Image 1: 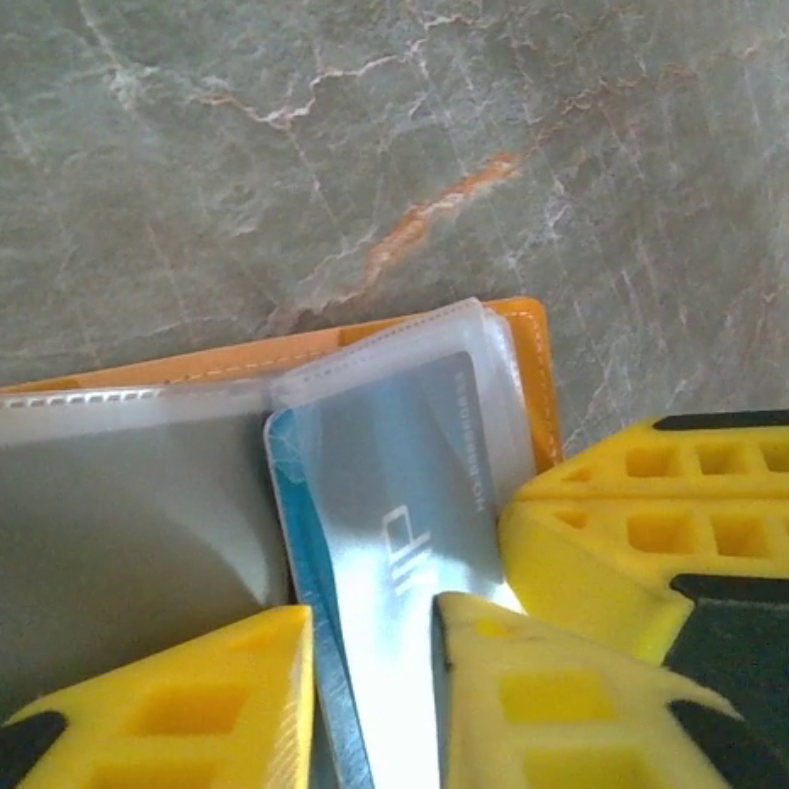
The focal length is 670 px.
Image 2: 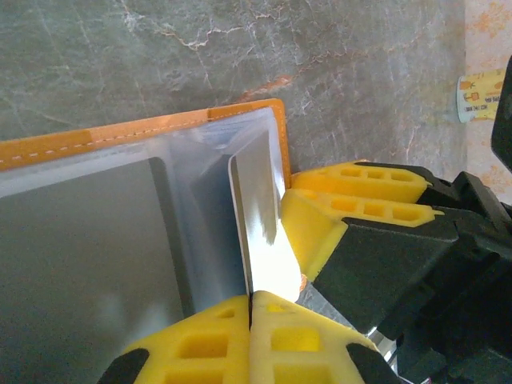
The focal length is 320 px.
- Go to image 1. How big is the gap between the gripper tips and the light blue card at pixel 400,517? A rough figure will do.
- 2 centimeters
